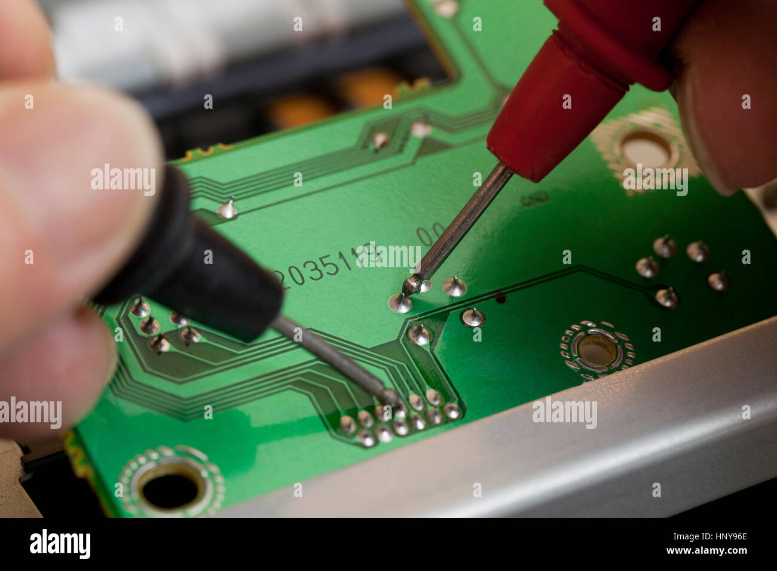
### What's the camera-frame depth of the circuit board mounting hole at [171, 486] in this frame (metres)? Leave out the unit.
0.138

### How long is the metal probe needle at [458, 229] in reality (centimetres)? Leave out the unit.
1.8

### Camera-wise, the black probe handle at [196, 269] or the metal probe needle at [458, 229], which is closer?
black probe handle

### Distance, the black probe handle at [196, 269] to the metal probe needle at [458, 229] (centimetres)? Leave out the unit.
3.5

